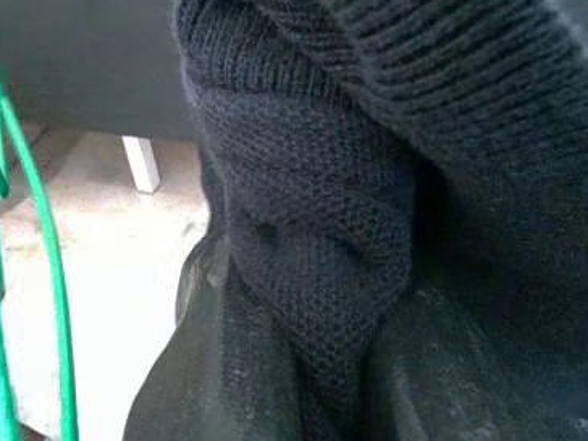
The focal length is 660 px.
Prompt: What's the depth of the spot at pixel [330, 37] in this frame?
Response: 6.2 centimetres, roughly.

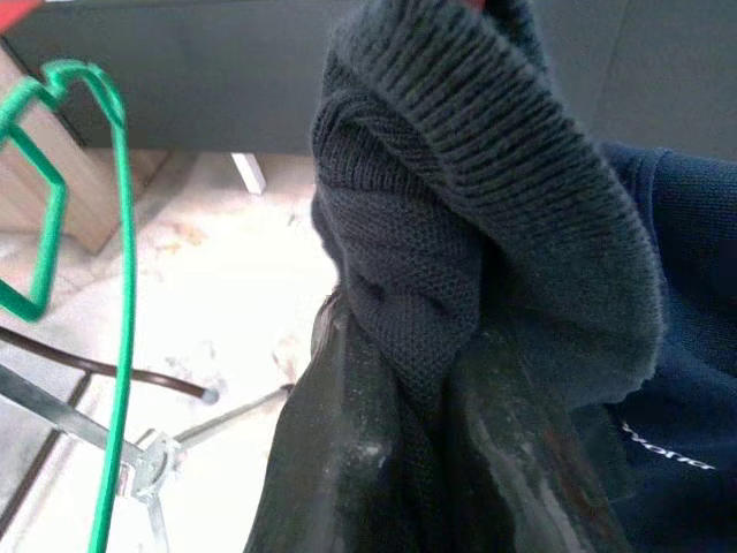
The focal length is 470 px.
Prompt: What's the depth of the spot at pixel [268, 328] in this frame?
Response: 92.4 centimetres, roughly.

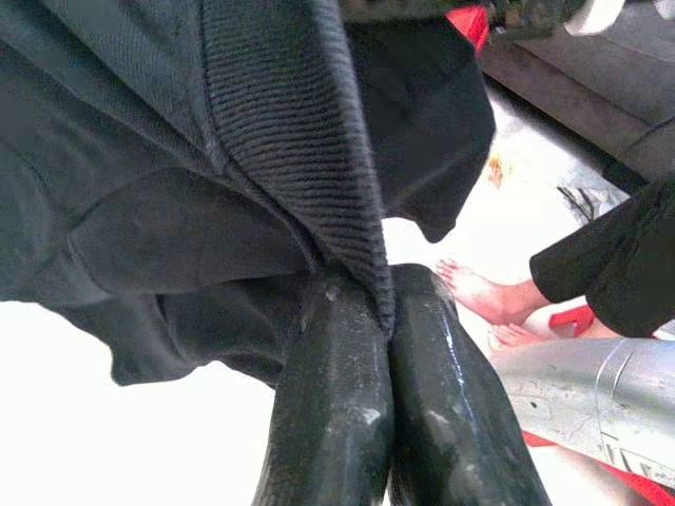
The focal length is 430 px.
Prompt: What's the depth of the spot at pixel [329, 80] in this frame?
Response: 6.7 centimetres, roughly.

